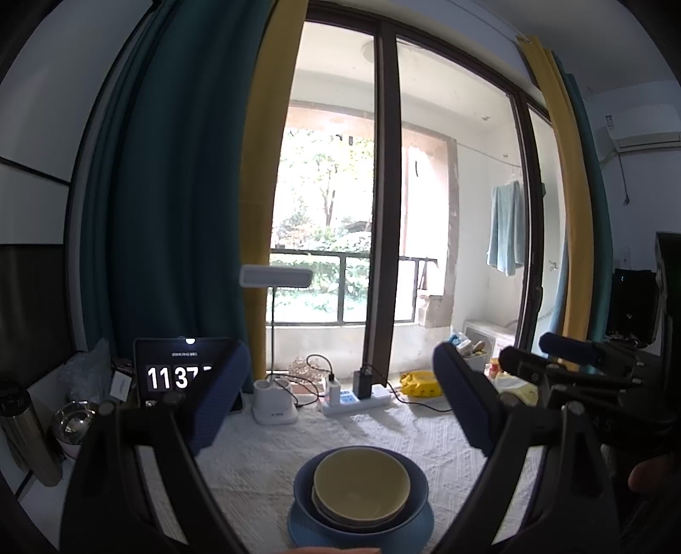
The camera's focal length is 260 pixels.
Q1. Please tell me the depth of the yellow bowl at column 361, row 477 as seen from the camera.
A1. About 25.0 centimetres.

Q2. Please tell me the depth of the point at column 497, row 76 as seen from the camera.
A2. About 87.8 centimetres.

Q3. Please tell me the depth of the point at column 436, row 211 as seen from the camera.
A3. About 87.4 centimetres.

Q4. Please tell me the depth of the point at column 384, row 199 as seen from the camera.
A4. About 74.5 centimetres.

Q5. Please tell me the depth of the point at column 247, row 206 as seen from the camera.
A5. About 52.3 centimetres.

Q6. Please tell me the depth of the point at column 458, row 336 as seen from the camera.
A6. About 71.4 centimetres.

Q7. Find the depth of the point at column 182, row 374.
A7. About 47.0 centimetres.

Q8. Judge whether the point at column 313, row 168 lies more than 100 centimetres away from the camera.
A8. No.

